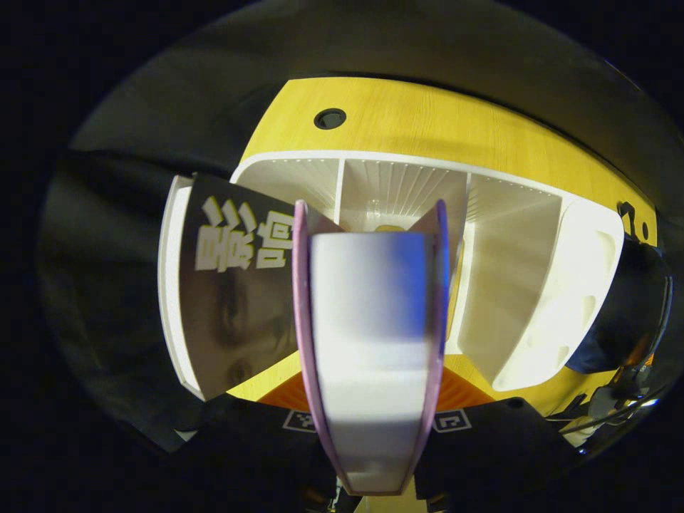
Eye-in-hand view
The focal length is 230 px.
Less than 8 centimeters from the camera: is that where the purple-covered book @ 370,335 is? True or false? True
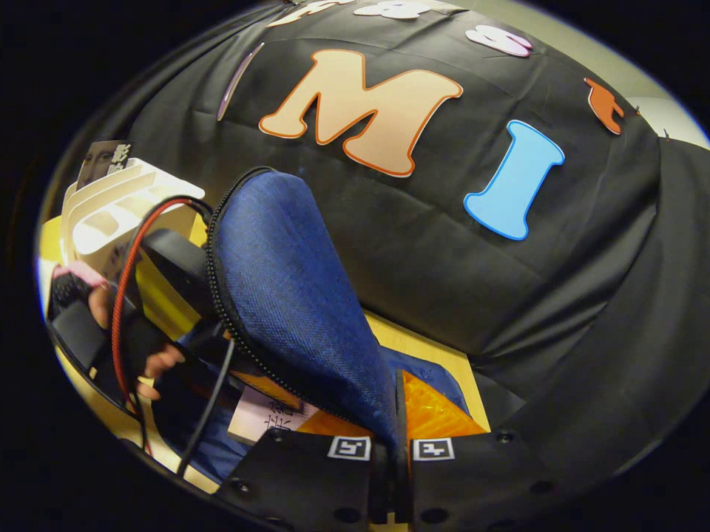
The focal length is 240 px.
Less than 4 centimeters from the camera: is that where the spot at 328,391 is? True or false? False
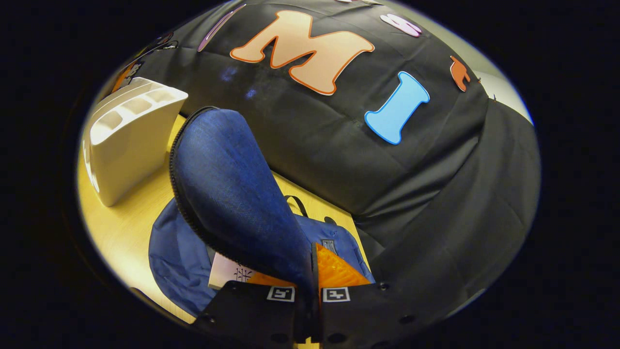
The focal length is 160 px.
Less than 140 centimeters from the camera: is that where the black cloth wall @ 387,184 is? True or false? True
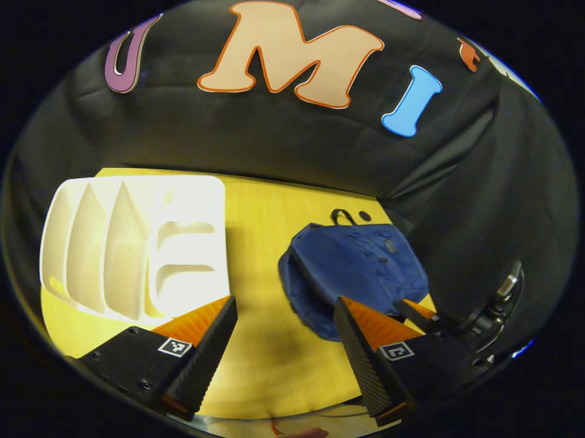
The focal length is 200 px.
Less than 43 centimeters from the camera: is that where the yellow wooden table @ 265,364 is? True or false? True
